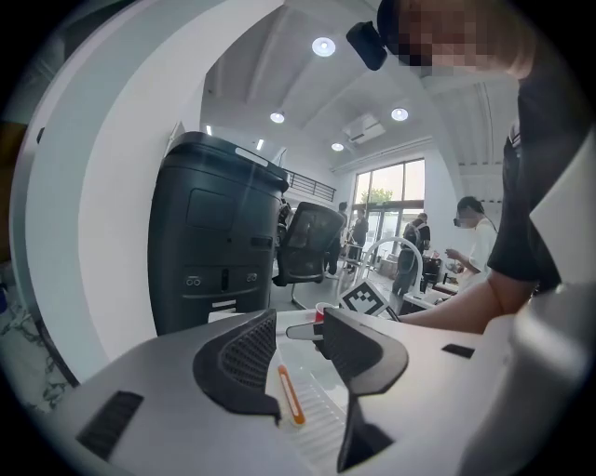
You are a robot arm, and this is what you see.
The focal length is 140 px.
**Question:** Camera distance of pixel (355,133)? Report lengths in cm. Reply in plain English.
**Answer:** From the viewpoint of this photo, pixel (355,133) is 409.4cm away.

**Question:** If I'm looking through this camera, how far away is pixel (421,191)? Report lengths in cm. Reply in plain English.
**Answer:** The distance between the lens and pixel (421,191) is 360.0cm.

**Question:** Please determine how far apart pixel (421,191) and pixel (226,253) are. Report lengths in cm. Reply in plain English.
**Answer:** The distance separating pixel (421,191) and pixel (226,253) is roughly 551.5cm.

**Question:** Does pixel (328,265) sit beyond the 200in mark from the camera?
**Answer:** No.

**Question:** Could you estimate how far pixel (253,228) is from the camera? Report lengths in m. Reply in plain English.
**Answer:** The estimated depth of pixel (253,228) from the camera is 0.555m.

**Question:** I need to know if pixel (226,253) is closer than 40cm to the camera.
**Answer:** No.

